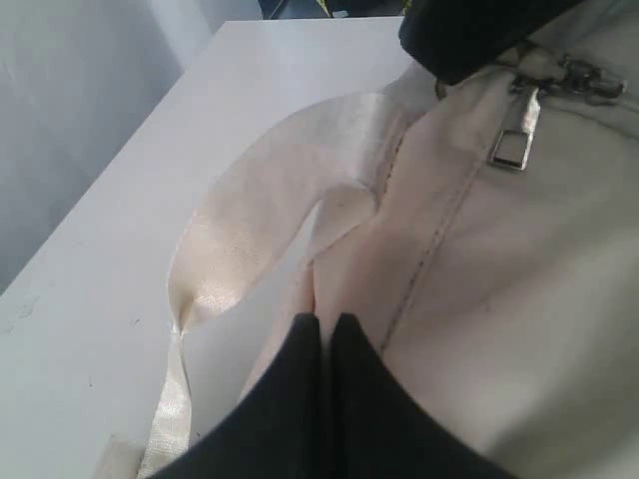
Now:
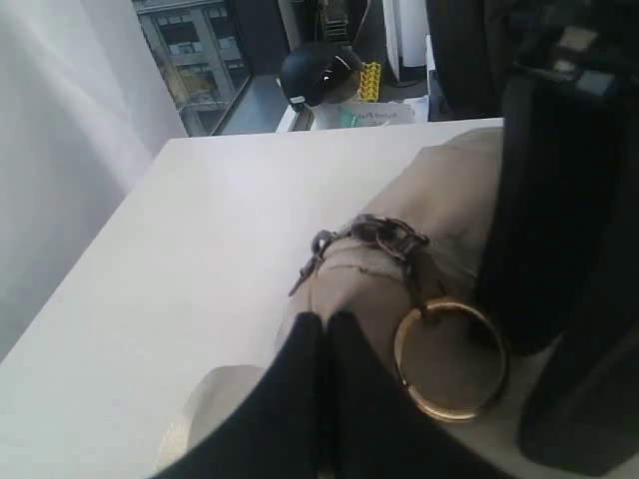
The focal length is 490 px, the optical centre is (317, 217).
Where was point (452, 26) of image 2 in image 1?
out of view
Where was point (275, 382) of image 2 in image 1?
on the gripper
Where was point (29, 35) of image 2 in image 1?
out of view
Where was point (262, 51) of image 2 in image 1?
out of view
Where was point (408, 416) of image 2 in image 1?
on the gripper
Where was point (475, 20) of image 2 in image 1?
out of view
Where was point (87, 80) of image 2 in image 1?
out of view
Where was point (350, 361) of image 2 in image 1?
on the gripper
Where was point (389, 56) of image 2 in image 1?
out of view
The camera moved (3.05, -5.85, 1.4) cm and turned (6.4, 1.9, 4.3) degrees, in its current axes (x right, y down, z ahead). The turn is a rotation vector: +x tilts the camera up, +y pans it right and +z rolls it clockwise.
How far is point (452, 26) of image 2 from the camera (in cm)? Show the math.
Match in image 1: out of view, so can't triangulate
Depth ≈ 70.1 cm
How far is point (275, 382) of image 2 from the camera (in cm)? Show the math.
Match in image 1: it moves with the camera, so can't triangulate
Depth ≈ 8.4 cm
